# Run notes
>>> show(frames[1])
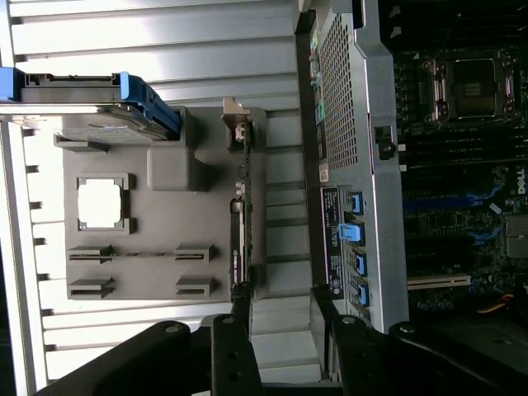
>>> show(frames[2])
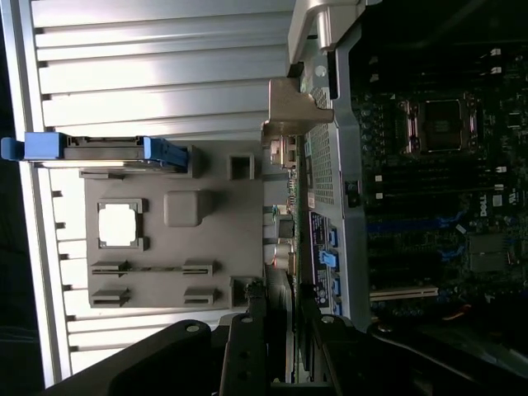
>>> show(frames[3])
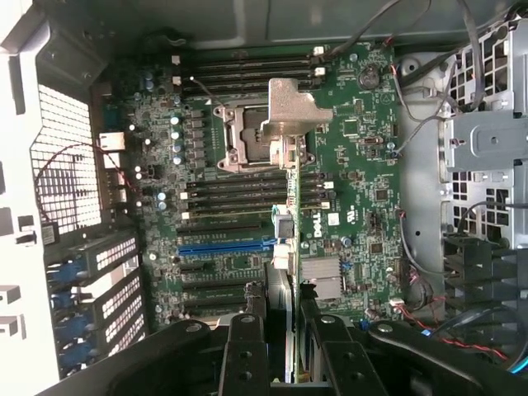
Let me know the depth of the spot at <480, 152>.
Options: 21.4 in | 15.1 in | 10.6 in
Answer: 10.6 in
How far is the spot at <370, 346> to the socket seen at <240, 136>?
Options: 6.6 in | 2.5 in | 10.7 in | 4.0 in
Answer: 10.7 in
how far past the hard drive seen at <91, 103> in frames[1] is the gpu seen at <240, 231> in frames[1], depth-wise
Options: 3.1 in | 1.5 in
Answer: 3.1 in
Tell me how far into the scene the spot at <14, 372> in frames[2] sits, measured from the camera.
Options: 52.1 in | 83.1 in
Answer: 52.1 in
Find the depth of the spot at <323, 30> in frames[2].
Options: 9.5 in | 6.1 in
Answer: 9.5 in
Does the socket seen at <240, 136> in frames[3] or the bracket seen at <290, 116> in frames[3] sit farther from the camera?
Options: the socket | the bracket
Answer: the socket
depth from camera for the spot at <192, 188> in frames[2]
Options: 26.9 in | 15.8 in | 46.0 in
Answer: 15.8 in
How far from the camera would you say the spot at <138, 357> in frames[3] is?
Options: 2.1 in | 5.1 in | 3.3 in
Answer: 3.3 in
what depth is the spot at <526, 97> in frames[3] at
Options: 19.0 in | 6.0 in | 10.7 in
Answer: 10.7 in
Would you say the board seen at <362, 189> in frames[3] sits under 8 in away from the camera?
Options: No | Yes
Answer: No
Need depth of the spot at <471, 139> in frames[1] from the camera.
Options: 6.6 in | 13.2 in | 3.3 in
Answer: 13.2 in
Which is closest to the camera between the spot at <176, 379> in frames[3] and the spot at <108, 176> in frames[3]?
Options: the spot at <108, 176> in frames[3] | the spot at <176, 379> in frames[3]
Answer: the spot at <176, 379> in frames[3]
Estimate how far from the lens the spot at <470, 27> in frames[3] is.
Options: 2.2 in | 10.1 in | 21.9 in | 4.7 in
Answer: 10.1 in
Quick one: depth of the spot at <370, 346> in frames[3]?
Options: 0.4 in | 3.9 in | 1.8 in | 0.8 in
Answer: 3.9 in
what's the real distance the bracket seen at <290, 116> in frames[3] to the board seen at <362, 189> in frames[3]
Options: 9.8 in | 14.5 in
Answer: 9.8 in
